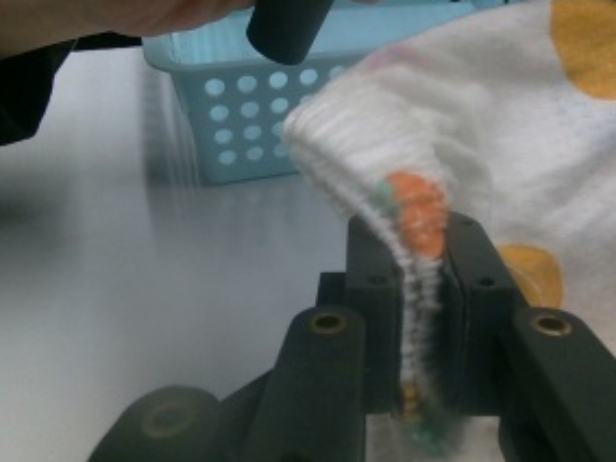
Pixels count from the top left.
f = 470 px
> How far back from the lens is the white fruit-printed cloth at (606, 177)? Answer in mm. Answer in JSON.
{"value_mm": 106}
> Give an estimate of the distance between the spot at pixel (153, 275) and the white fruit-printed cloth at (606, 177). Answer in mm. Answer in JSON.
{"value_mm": 208}
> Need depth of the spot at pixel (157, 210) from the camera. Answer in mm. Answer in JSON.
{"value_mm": 275}
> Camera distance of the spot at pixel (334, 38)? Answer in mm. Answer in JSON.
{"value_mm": 389}
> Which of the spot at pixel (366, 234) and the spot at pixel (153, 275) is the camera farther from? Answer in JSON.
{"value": "spot at pixel (153, 275)"}
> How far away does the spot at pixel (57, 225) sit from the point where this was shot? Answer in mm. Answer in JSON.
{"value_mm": 270}
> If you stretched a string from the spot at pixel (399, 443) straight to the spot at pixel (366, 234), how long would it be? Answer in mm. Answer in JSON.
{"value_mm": 39}
